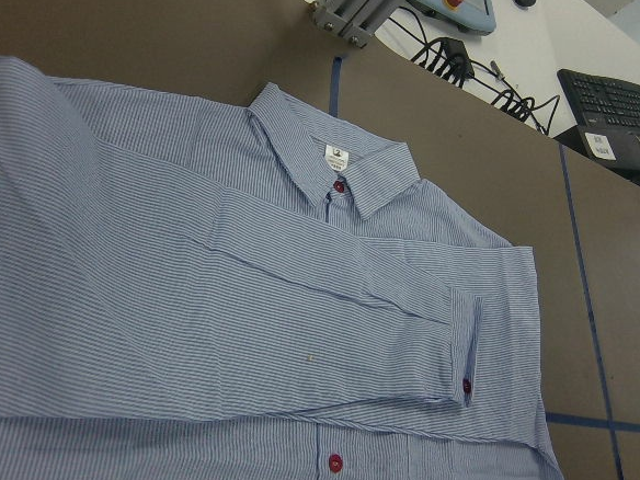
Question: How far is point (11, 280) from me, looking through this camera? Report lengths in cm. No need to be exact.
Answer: 31

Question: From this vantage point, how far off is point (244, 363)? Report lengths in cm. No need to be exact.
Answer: 37

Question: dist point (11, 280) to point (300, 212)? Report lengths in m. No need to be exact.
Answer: 0.22

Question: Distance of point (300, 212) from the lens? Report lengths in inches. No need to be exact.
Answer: 18

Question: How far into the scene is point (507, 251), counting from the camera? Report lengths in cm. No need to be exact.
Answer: 59

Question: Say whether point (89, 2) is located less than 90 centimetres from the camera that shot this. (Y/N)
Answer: Y

